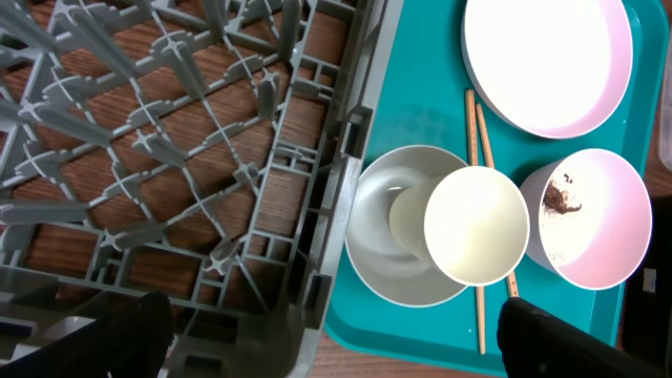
Operator: Using depth, how far is the surface at (528, 281) from the surface at (35, 272)? Use a full sentence.
Robot: distance from the surface at (528, 281) to the surface at (35, 272) is roughly 401 mm
Operator: What depth would a depth sensor at the camera report for the surface at (35, 272)? Use a full sentence.
Robot: The distance between the lens and the surface at (35, 272) is 227 mm.
Operator: Looking at this photo, is the surface at (365, 15) or the surface at (306, 191) farther from where the picture was taken? Use a full sentence.
Robot: When the surface at (365, 15) and the surface at (306, 191) are compared by camera distance, the farther is the surface at (306, 191).
Operator: i need the depth for the surface at (528, 281)
Use a full sentence.
Robot: The camera sees the surface at (528, 281) at a depth of 326 mm.
Operator: If you stretched a string from the surface at (365, 15) straight to the surface at (295, 258), how long would it be? Use a full sentence.
Robot: Taking depth into account, the surface at (365, 15) and the surface at (295, 258) are 183 mm apart.
Operator: How far away from the viewer does the surface at (335, 101) sit? Use a full sentence.
Robot: The z-distance from the camera to the surface at (335, 101) is 263 mm.
Operator: Give an estimate of the distance between the surface at (335, 101) and the surface at (158, 37). Use a full sentence.
Robot: A string stretched from the surface at (335, 101) to the surface at (158, 37) would measure 146 mm.
Operator: Looking at this photo, what's the depth of the surface at (158, 37)? Use a full sentence.
Robot: The scene depth at the surface at (158, 37) is 262 mm.
